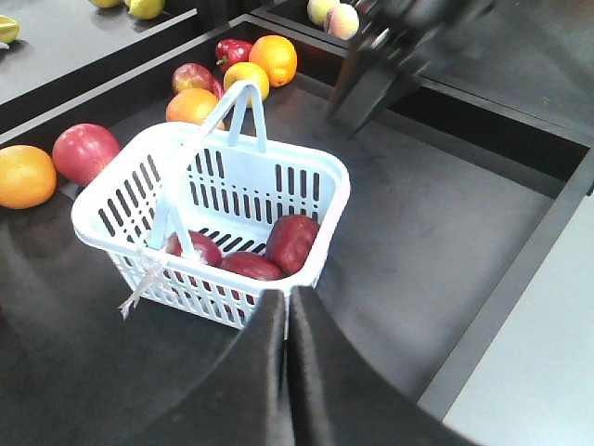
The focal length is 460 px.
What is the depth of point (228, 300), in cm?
47.9
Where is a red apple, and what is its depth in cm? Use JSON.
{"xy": [85, 148], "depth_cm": 66.9}
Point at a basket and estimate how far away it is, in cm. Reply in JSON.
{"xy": [207, 176], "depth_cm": 60.8}
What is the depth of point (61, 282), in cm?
60.3
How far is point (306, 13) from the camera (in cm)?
107.9
